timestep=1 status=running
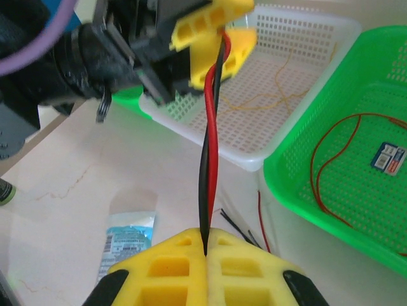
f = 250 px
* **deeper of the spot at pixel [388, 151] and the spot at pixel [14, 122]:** The spot at pixel [388, 151].
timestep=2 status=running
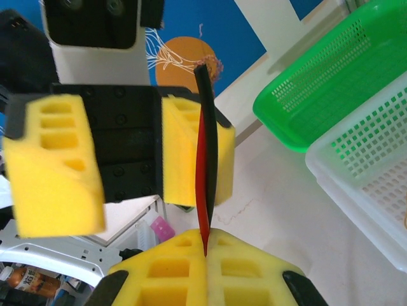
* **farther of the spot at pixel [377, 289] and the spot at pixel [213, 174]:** The spot at pixel [377, 289].
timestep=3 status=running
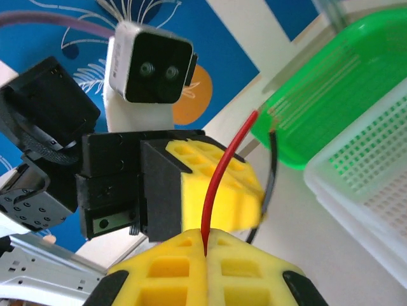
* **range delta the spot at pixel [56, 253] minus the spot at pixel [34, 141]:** 49cm.
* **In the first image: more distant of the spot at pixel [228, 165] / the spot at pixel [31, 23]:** The spot at pixel [228, 165].
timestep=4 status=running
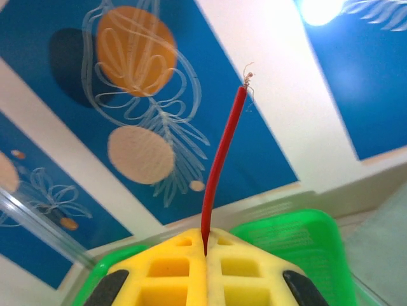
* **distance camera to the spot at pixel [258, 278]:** 6cm.
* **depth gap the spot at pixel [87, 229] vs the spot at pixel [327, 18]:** 46cm.
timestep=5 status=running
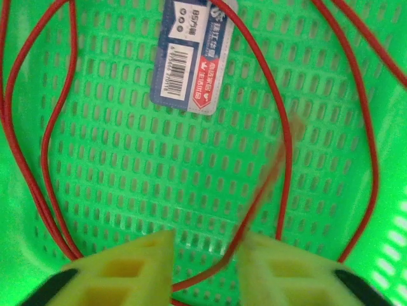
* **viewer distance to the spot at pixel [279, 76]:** 12cm.
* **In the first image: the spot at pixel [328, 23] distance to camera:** 46cm.
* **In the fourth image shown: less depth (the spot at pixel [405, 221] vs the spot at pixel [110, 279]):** The spot at pixel [110, 279].
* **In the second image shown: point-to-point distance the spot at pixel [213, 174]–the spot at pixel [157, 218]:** 65cm.
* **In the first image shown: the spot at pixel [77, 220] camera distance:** 46cm.
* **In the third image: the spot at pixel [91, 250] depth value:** 77cm.
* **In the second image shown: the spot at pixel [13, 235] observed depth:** 38cm.
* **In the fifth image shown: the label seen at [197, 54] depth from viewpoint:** 12cm.
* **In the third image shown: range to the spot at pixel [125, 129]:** 16cm.
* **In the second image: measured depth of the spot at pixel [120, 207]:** 79cm.
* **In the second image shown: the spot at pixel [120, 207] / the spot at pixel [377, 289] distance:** 68cm.
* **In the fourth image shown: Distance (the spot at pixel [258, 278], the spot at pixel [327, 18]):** 44cm.
